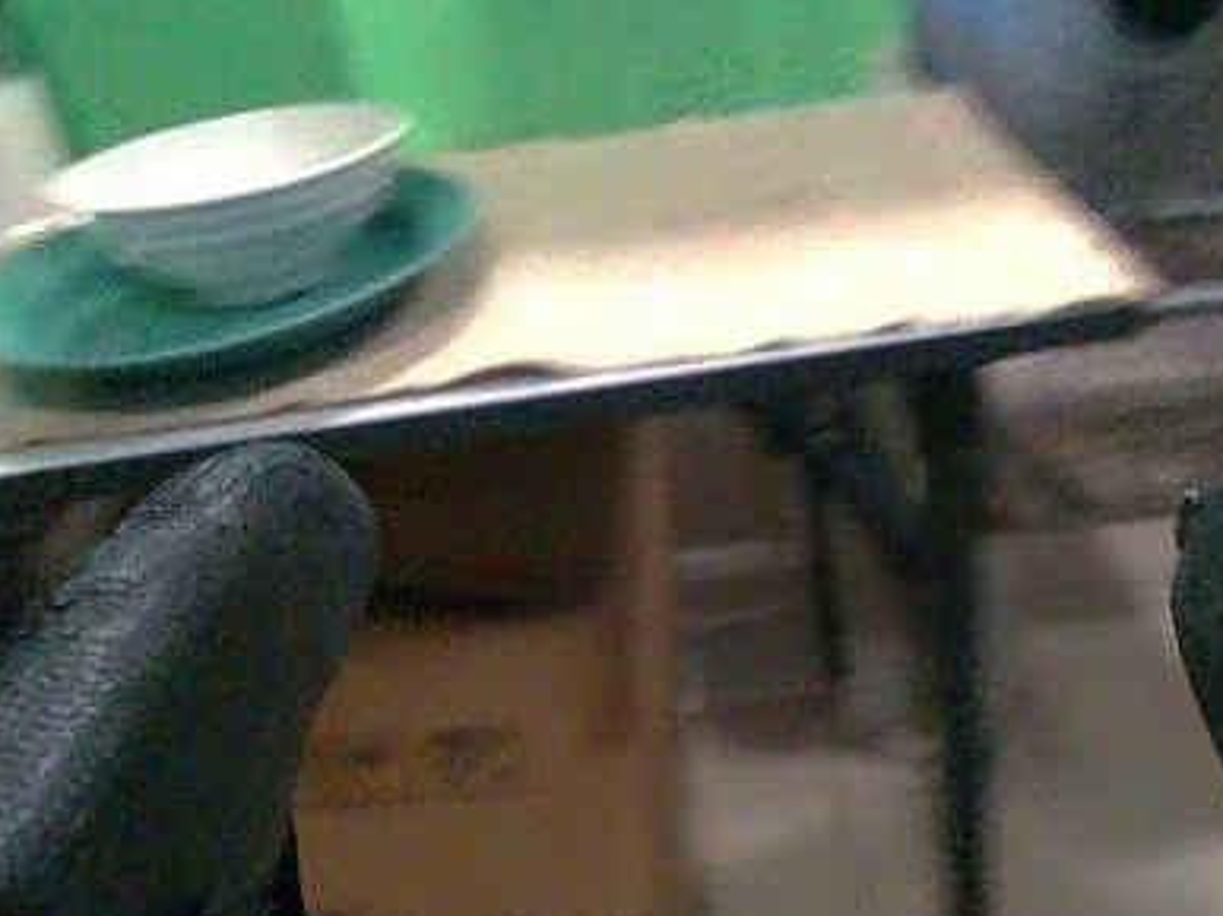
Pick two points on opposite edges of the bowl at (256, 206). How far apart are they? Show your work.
Physical size: about 12.2 cm
Endpoints: (92, 241), (390, 178)
Apparent size = sqrt((390 - 92)^2 + (241 - 178)^2) = 305 px
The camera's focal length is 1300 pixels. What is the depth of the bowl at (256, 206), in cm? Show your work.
Distance = focal length * physical size / apparent size = 1300 * 12.2 / 305 = 52.0 cm
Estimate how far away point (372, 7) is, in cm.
69.8
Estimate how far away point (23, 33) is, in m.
0.695
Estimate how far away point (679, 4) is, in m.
0.707
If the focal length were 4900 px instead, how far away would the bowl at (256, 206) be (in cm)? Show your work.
Distance = focal length * physical size / apparent size = 4900 * 12.2 / 305 = 196.0 cm
